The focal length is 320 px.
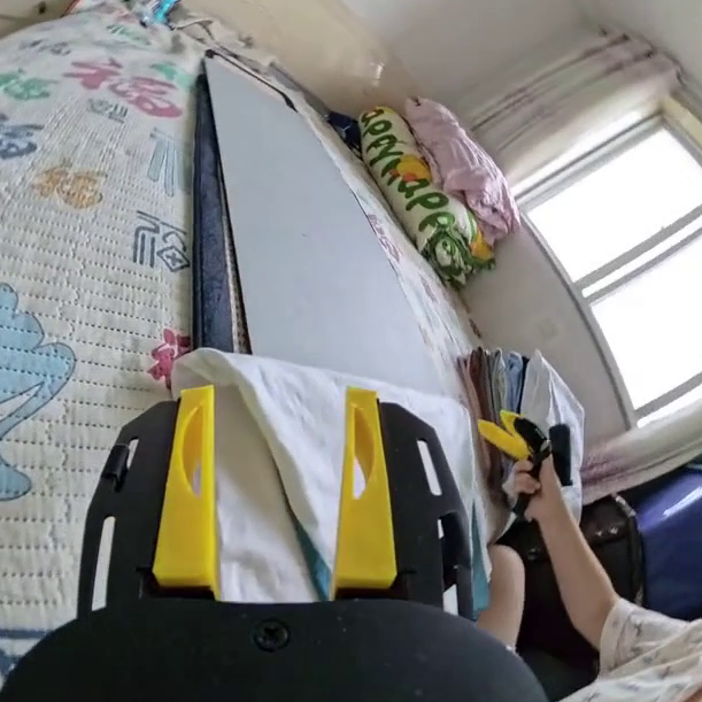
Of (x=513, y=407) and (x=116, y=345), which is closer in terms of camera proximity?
(x=116, y=345)

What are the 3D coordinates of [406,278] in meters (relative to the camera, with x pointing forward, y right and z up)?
(1.330, 0.232, 0.296)

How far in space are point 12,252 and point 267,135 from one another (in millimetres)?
938

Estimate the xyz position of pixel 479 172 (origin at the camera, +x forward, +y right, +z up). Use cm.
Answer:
(197.5, 91.1, 119.0)

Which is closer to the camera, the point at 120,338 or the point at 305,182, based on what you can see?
the point at 120,338

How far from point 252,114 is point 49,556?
4.251 feet

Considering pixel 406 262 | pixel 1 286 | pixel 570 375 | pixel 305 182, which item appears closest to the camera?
pixel 1 286

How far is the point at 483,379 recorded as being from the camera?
1344mm

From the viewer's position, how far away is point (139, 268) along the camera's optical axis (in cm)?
33.4

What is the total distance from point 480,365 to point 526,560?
3.021 feet

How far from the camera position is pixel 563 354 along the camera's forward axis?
2.171 m

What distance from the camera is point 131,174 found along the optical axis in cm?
38.7

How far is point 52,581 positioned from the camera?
0.417 feet

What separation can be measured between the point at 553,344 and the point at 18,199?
9.067ft

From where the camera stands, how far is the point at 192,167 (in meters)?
0.534

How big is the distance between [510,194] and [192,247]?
8.194 ft

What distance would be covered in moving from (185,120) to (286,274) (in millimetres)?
532

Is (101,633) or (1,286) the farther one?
(1,286)

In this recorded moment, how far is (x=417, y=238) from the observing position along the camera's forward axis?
211.6 centimetres

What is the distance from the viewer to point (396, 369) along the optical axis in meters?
0.742

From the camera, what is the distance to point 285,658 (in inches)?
1.46

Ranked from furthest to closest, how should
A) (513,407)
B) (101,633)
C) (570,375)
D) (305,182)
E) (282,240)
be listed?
(570,375) > (513,407) > (305,182) > (282,240) > (101,633)

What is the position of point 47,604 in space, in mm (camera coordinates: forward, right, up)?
(114, -210, -185)
